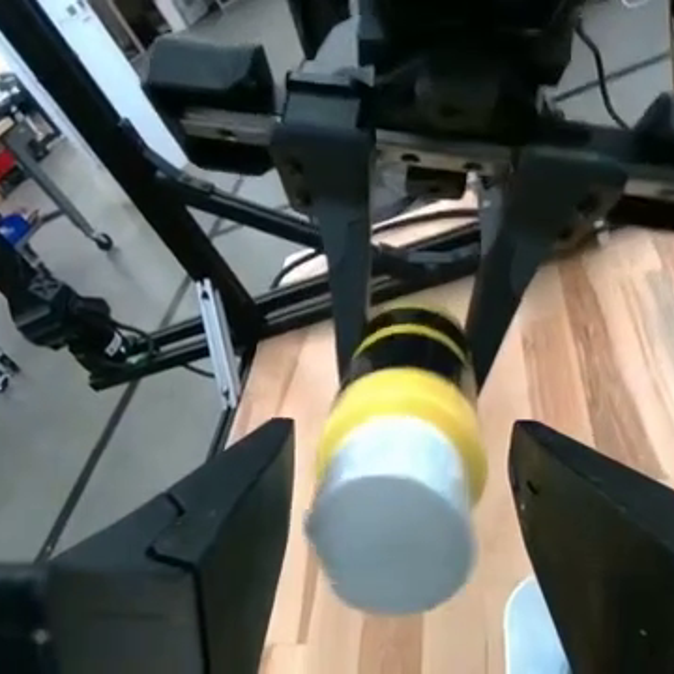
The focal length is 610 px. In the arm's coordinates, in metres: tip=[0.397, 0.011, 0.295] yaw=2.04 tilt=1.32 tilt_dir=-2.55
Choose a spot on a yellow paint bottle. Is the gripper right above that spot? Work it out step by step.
Yellow paint bottle: pixel (403, 461)
Where the gripper would land: (405, 444)
Offset right in the picture: about 0.003 m
Offset up in the picture: about -0.015 m
Picture right, in the arm's axes = (cos(yaw), sin(yaw)) = (cos(2.04), sin(2.04)) = (-0.452, 0.892)
Picture up, in the arm's axes = (-sin(yaw), cos(yaw)) = (-0.892, -0.452)
Move = offset right * picture right + offset up * picture up = 0.003 * (-0.452, 0.892) + (-0.015) * (-0.892, -0.452) = (0.012, 0.009) m
Target = tip + move = (0.397, 0.011) + (0.012, 0.009) = (0.409, 0.020) m
Distance to move = sqrt(0.012^2 + 0.009^2) = 0.015 m
Lined up (within 0.02 m)? 0.015 < 0.02, so yes
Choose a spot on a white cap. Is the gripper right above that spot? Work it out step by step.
White cap: pixel (390, 534)
Where the gripper would land: (405, 444)
Offset right in the picture: about -0.003 m
Offset up in the picture: about -0.021 m
Picture right, in the arm's axes = (cos(yaw), sin(yaw)) = (cos(2.04), sin(2.04)) = (-0.452, 0.892)
Picture up, in the arm's axes = (-sin(yaw), cos(yaw)) = (-0.892, -0.452)
Move = offset right * picture right + offset up * picture up = -0.003 * (-0.452, 0.892) + (-0.021) * (-0.892, -0.452) = (0.020, 0.007) m
Target = tip + move = (0.397, 0.011) + (0.020, 0.007) = (0.417, 0.018) m
Distance to move = sqrt(0.020^2 + 0.007^2) = 0.021 m
Lined up (within 0.02 m)? 0.021 >= 0.02, so no
